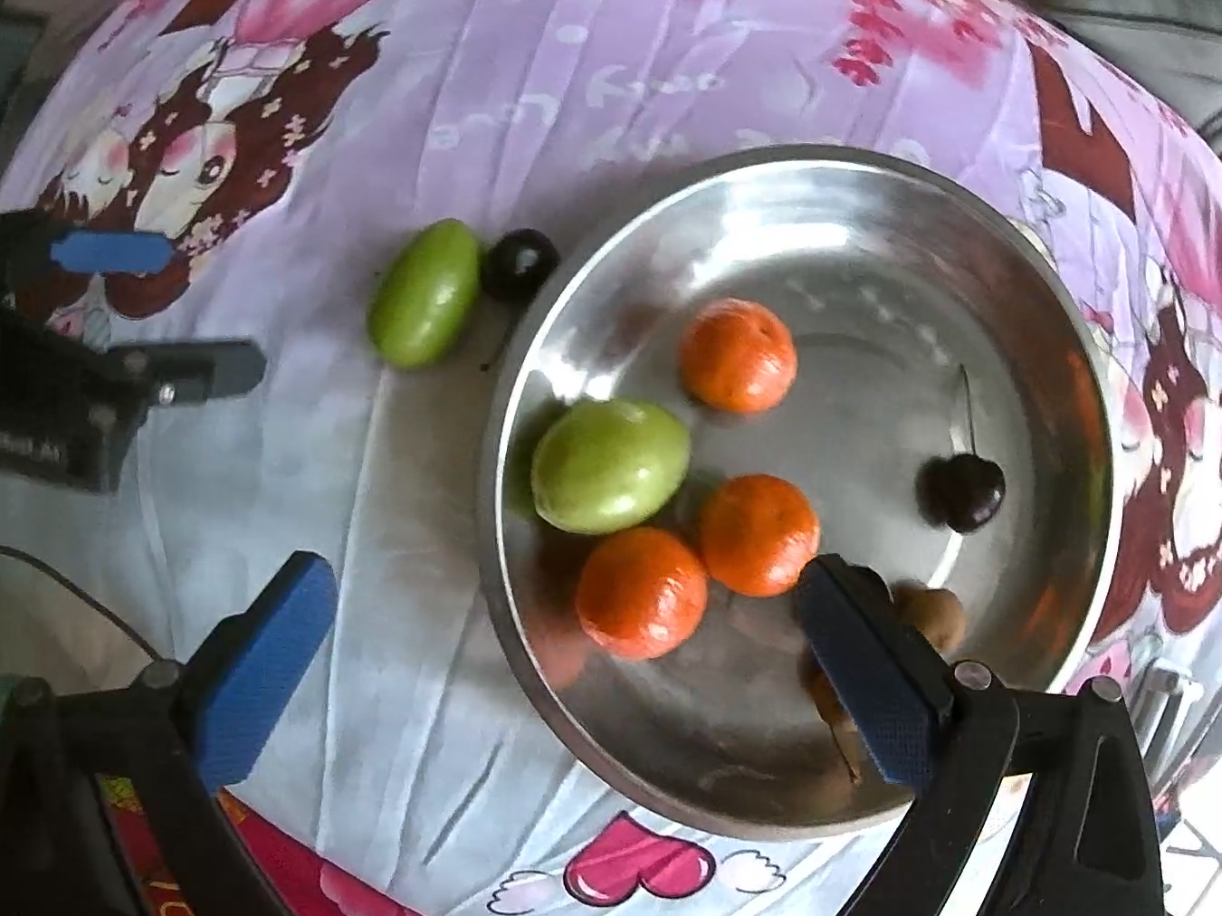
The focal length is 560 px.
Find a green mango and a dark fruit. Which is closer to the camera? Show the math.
Green mango: at (422, 305), depth ≈ 18.1 cm
Dark fruit: at (959, 492), depth ≈ 15.2 cm
Compare the depths: 15.2 < 18.1
Closer: dark fruit
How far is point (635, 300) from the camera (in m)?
0.185
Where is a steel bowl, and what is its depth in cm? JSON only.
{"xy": [940, 338], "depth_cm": 17.6}
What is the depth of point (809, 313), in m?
0.186
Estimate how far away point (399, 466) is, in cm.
19.6
